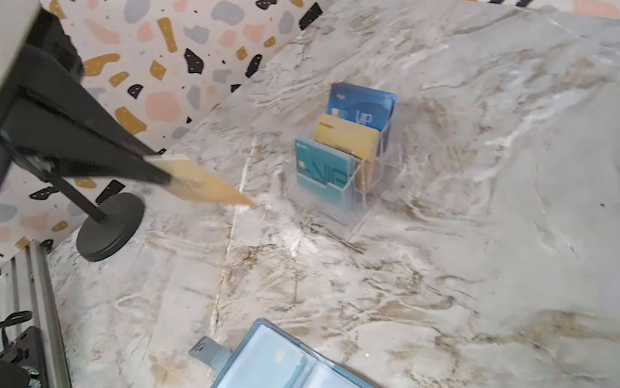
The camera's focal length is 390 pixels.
Which one is more in the foreground, the point at (x=86, y=46) or the point at (x=352, y=224)?
Answer: The point at (x=352, y=224)
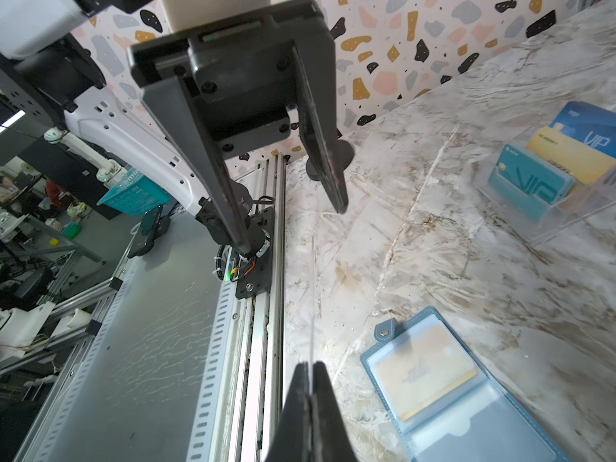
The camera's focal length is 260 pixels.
Which one is more in the foreground, the point at (x=581, y=169) or the point at (x=124, y=372)?
Answer: The point at (x=581, y=169)
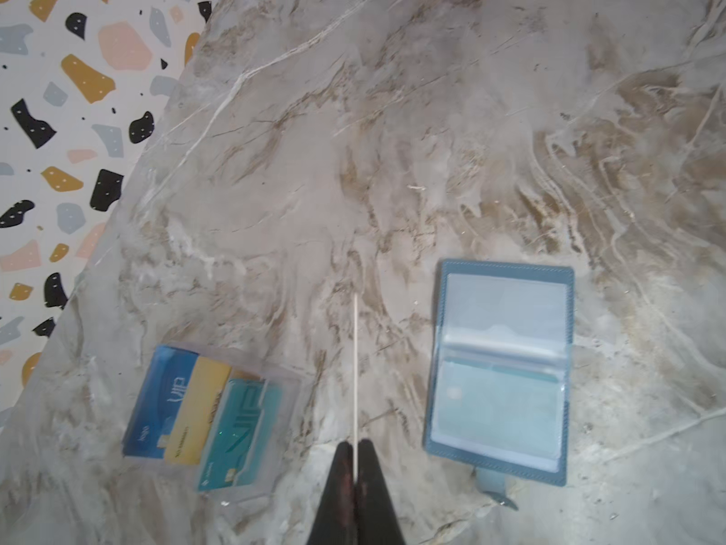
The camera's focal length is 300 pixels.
Which one is more in the foreground, the point at (x=510, y=254) or the point at (x=91, y=37)?
Answer: The point at (x=510, y=254)
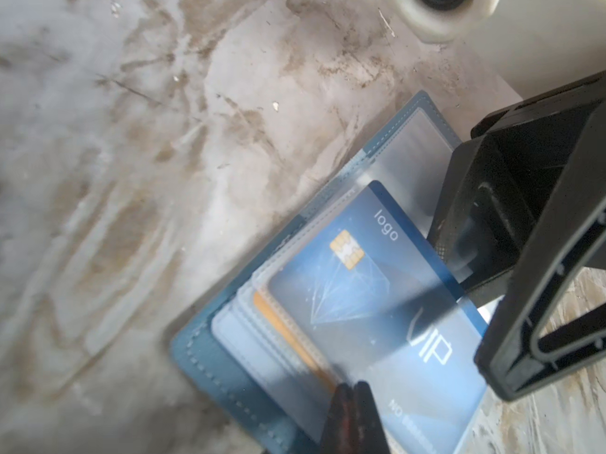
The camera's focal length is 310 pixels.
Which one is more in the foreground, the point at (x=238, y=233) or the point at (x=178, y=357)?
Answer: The point at (x=178, y=357)
